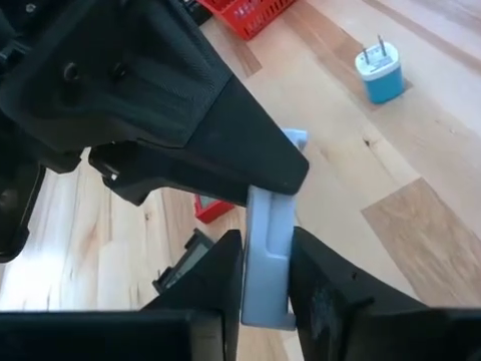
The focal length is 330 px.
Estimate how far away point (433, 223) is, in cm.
19.9
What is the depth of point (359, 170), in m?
0.245
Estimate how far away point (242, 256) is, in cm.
9.2
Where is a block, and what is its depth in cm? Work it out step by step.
Location: (269, 237)
Endpoints: (267, 327), (275, 193)
Size in pixels = √((275 - 267)² + (327 - 193)²) = 134 px
Real size ≈ 3.8 cm
Depth = focal length · real size / size in pixels = 330 · 3.8 / 134 = 9.4 cm
